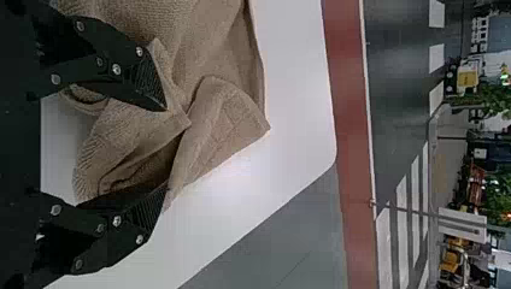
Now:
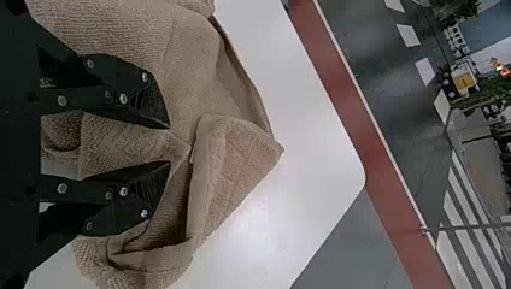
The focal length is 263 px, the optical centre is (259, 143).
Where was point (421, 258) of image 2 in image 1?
[360, 224]
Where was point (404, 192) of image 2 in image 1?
[368, 167]
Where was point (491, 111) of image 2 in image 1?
[476, 115]
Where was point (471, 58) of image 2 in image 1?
[484, 57]
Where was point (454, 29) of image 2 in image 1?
[484, 21]
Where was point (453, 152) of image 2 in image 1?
[426, 143]
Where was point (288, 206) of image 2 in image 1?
[261, 173]
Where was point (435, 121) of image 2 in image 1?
[423, 110]
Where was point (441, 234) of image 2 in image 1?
[385, 210]
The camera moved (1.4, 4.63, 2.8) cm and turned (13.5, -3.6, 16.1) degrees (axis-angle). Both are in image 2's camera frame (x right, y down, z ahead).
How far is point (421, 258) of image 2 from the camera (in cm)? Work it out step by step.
Same point in image 1: (360, 224)
Lens distortion: small
With the camera's turn undone = (360, 224) rotated by (-13.5, 3.6, -16.1) degrees = (421, 262)
Shift in y = 262 - 258 = 4 px, too small to triangulate
Depth by eye: about 257.2 cm
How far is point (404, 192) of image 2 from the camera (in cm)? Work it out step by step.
Same point in image 1: (368, 167)
Lens distortion: small
With the camera's turn undone = (368, 167) rotated by (-13.5, 3.6, -16.1) degrees = (404, 196)
Shift in y = 196 - 192 = 4 px, too small to triangulate
Depth by eye: about 283.4 cm
